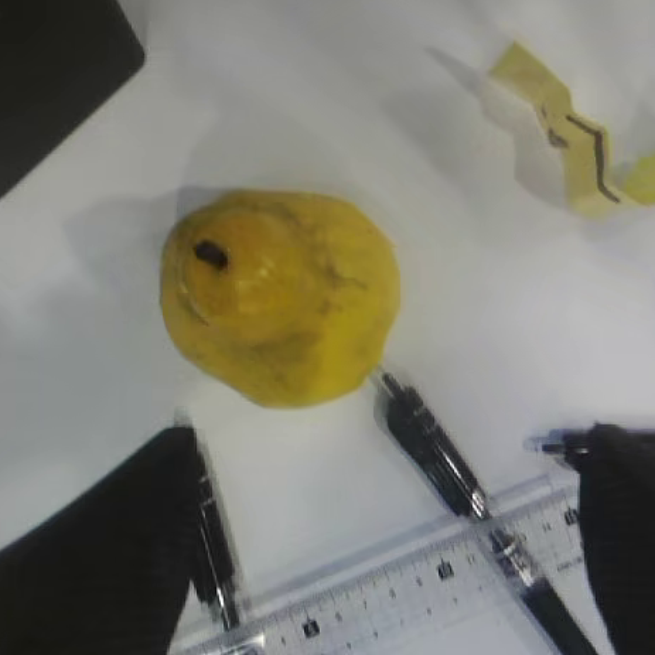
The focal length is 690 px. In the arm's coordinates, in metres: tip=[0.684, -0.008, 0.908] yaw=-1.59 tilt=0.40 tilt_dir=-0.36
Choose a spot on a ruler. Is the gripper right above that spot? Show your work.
Ruler: pixel (439, 599)
Spot straight below the gripper: (345, 401)
Error right in the picture ≈ 0.039 m
Error up in the picture ≈ -0.077 m
Picture right, in the arm's axes = (cos(yaw), sin(yaw)) = (cos(-1.59), sin(-1.59)) = (-0.019, -1.000)
Picture up, in the arm's axes = (-sin(yaw), cos(yaw)) = (1.000, -0.019)
Move = error right × picture right + error up × picture up = 0.039 × (-0.019, -1.000) + (-0.077) × (1.000, -0.019) = (-0.078, -0.038) m
Target = tip + move = (0.684, -0.008) + (-0.078, -0.038) = (0.606, -0.046) m
Length of the move = √((-0.078)² + (-0.038)²) = 0.087 m
Lined up (within 0.02 m)? 0.087 ≥ 0.02, so no
